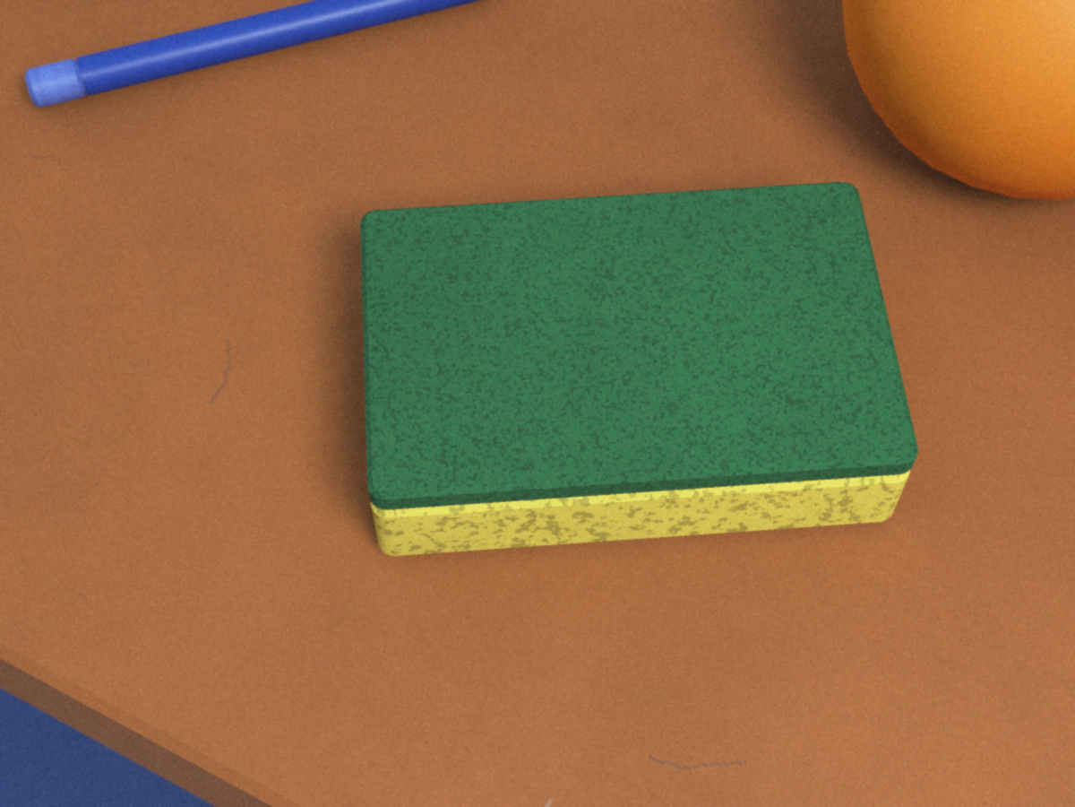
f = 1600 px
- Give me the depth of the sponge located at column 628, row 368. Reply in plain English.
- About 0.289 meters from the camera.
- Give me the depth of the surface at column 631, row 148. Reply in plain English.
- About 0.348 meters from the camera.
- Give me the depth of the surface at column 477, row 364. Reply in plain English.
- About 0.289 meters from the camera.
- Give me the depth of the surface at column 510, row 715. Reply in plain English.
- About 0.282 meters from the camera.
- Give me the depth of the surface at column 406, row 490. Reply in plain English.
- About 0.276 meters from the camera.
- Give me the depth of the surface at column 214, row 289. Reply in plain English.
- About 0.329 meters from the camera.
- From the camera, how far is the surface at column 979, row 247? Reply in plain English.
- 0.335 meters, roughly.
